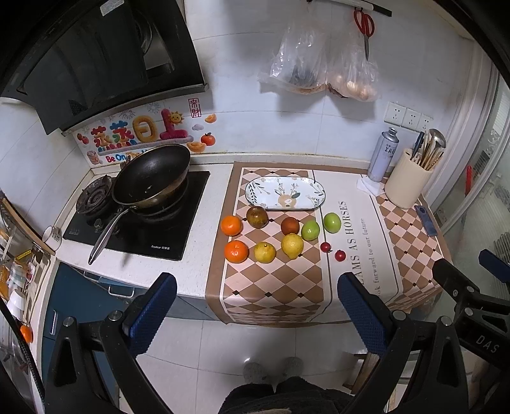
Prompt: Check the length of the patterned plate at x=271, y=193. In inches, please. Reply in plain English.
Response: Along its longest axis, the patterned plate at x=271, y=193 measures 10.8 in.

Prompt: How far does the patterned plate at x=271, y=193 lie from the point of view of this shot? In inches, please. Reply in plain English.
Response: From the viewpoint of this photo, the patterned plate at x=271, y=193 is 26.4 in away.

